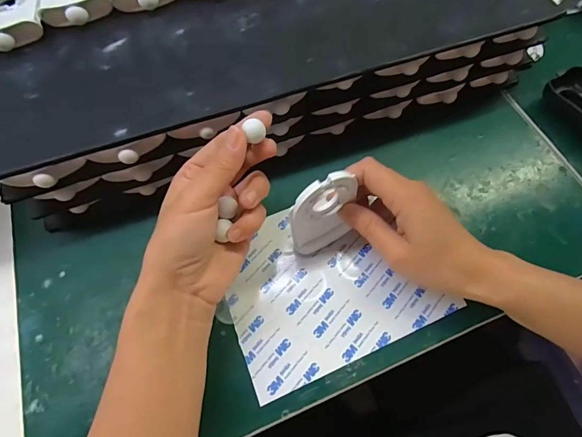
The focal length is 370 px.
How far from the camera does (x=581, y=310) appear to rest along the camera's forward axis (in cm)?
24.3

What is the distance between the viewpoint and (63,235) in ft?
1.138

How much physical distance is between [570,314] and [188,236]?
257 mm

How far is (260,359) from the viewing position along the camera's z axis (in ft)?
0.940

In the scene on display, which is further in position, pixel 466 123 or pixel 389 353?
pixel 466 123

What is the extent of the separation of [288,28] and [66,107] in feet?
0.620

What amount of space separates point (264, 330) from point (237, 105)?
0.573 ft

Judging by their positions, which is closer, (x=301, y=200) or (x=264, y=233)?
(x=301, y=200)

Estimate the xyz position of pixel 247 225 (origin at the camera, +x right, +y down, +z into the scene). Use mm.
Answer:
(-30, 4, 263)

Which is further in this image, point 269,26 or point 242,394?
point 269,26

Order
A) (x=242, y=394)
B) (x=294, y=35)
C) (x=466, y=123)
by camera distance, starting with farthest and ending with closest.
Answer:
(x=466, y=123) > (x=294, y=35) > (x=242, y=394)

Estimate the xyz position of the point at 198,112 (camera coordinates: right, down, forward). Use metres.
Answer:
(-0.068, -0.080, 0.279)

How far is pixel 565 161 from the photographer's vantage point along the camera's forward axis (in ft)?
1.109

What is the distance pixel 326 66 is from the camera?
29.3 centimetres

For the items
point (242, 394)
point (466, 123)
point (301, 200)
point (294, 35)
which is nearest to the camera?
point (301, 200)

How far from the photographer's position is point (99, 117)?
0.286 metres

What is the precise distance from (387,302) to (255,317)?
0.344 ft

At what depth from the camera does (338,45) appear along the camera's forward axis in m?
0.301

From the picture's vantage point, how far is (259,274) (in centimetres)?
31.4

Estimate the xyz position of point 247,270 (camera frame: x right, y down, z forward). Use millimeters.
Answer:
(-36, 43, 315)

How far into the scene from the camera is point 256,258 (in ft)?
1.048

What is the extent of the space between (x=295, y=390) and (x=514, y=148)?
296 mm

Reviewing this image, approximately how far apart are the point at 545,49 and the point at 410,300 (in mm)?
334
